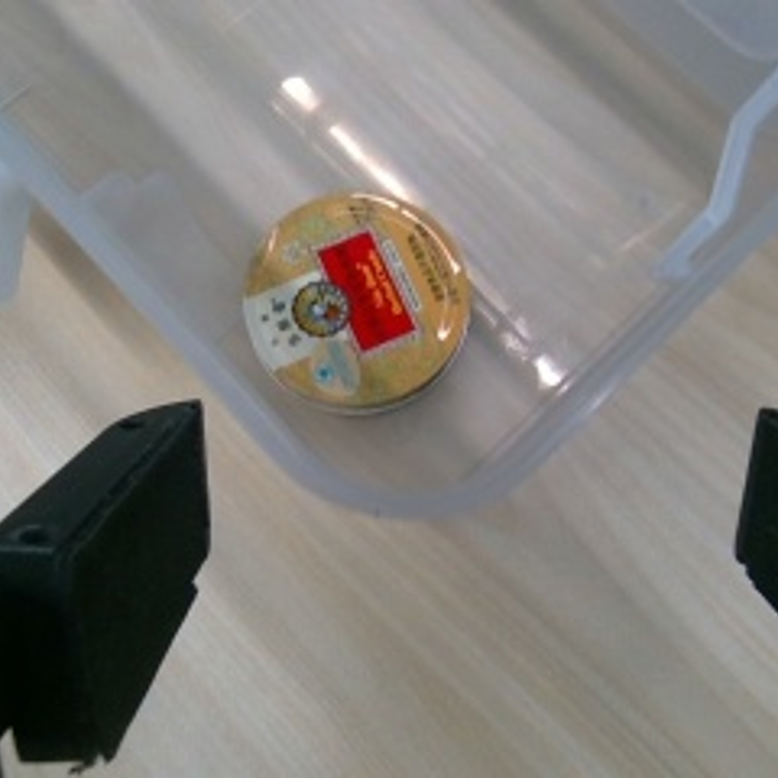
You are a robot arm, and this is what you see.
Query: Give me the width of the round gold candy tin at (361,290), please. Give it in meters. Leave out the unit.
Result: 0.07
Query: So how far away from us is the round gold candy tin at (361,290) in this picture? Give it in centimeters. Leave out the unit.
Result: 21
